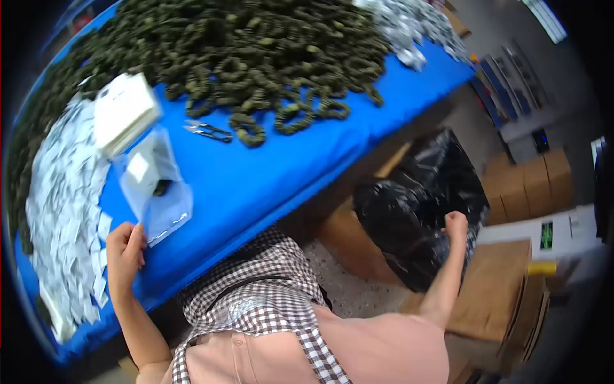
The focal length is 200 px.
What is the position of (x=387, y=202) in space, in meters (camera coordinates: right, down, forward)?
(0.185, 0.023, 0.441)

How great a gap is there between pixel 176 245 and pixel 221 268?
7.80 inches

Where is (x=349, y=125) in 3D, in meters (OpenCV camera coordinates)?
(0.085, -0.140, 0.389)

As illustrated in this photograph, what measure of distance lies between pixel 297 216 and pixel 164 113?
0.964 m

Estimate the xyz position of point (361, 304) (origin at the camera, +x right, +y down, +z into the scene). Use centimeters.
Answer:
(35.7, 75.3, 114.5)

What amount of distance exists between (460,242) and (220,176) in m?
0.530

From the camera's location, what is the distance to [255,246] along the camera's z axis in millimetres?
491

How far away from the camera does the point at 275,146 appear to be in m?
0.331

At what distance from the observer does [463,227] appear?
38.6cm

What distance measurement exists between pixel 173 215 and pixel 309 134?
28.1 cm

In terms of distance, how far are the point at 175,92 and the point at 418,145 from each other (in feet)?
2.433

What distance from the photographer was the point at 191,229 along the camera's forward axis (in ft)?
0.893

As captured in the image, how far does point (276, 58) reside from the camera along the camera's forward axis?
32.2 cm

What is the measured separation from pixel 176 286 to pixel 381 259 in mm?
605

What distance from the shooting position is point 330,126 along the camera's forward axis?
37.6 cm

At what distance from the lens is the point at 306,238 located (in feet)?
3.878

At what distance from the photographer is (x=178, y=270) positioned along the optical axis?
263mm

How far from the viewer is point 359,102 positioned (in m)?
0.407
